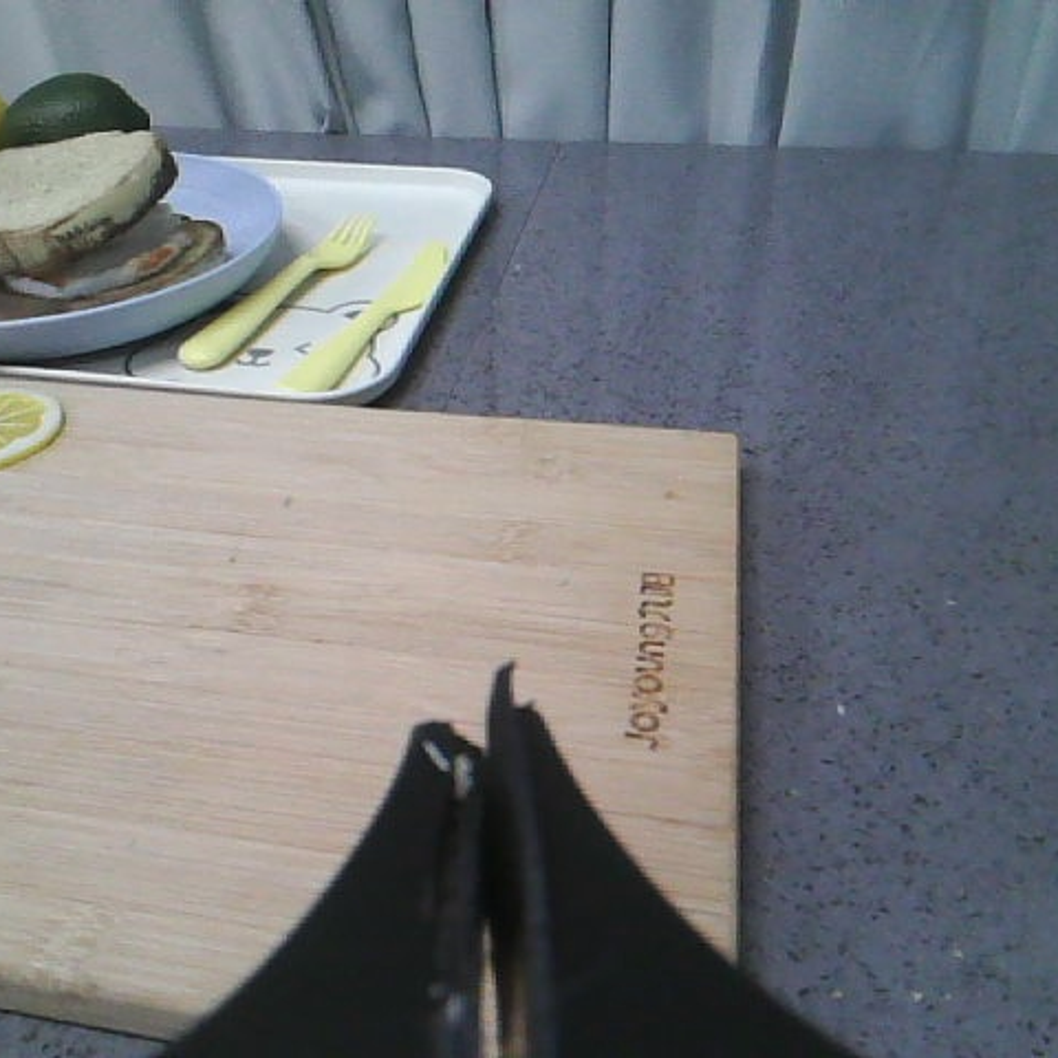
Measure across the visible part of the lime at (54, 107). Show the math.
Real span ~ 7.1 cm
Opposite edges: (6, 114), (130, 98)
Span in pixels = sqrt((130 - 6)**2 + (114 - 98)**2) = 125 px
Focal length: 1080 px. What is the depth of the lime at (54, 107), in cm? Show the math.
Distance from the camera = focal length * real span / span in pixels = 1080 * 7.1 / 125 = 61.3 cm
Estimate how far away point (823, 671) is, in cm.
32.1
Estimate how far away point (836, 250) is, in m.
0.566
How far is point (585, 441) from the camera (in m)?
0.395
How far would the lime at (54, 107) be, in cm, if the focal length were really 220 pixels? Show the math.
Distance from the camera = focal length * real span / span in pixels = 220 * 7.1 / 125 = 12.5 cm
